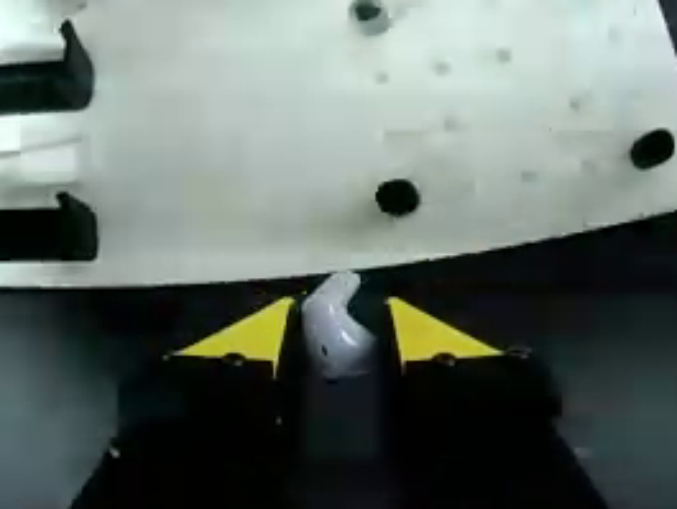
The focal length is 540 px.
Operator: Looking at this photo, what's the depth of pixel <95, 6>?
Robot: 0.195 meters
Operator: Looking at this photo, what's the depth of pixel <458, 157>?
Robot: 0.162 meters
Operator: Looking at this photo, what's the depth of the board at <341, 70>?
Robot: 0.170 meters
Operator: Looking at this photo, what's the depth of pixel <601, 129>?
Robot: 0.151 meters
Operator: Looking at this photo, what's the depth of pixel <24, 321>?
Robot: 0.210 meters
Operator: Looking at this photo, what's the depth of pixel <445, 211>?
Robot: 0.164 meters
